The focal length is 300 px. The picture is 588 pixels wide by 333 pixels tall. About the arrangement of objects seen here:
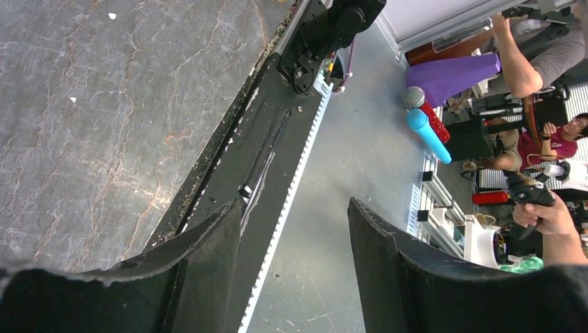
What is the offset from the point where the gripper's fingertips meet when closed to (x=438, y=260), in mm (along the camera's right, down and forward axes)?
(37, 5, -75)

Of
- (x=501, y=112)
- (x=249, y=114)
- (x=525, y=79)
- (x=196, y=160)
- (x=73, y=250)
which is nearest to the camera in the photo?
(x=73, y=250)

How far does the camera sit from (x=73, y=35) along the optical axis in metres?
0.27

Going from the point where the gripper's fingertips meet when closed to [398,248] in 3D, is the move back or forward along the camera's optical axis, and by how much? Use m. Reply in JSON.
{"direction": "back", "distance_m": 0.065}

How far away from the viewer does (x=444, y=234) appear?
774mm

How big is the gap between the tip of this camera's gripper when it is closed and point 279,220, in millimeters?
267

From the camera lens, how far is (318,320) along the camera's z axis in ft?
1.43

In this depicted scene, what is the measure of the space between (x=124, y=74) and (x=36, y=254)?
177 mm

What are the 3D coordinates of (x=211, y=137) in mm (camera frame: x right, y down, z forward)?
(-104, -37, 359)

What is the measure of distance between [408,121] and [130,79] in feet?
2.02

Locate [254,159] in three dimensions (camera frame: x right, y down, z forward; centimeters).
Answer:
(-5.9, -1.2, 39.7)

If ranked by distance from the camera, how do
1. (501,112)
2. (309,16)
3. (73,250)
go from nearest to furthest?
(73,250)
(309,16)
(501,112)

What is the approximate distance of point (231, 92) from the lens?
1.276ft

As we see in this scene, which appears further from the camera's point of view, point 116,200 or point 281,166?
point 281,166

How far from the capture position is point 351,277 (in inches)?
19.87

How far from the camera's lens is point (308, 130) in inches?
18.93

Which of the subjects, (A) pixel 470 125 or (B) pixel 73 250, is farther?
(A) pixel 470 125

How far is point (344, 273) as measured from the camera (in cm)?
49.2

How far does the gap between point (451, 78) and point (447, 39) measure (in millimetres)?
120

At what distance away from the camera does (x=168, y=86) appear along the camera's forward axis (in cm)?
32.9

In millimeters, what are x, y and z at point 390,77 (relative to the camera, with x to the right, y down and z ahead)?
(220, -219, 724)

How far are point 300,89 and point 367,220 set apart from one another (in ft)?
1.27

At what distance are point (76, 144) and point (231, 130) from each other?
0.17 m

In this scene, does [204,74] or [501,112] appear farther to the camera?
[501,112]

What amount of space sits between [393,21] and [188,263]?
812 millimetres

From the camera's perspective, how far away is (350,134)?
0.57m

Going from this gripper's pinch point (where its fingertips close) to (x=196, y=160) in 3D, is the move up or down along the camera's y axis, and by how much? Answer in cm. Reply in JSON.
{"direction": "up", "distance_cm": 2.7}
